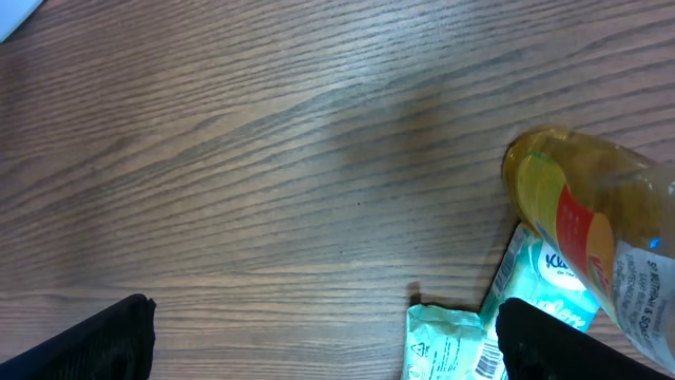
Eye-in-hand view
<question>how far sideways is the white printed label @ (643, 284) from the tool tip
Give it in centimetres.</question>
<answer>right: 8.1</answer>
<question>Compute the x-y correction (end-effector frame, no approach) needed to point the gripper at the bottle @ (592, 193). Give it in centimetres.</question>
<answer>right: 8.8, then up: 2.2</answer>
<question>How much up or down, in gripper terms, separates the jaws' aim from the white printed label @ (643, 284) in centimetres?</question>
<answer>up: 1.2</answer>
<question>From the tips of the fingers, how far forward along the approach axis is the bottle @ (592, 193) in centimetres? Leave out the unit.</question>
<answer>3.3</answer>
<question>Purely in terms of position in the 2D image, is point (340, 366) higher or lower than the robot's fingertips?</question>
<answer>lower</answer>
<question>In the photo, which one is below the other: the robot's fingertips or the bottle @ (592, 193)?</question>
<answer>the robot's fingertips</answer>
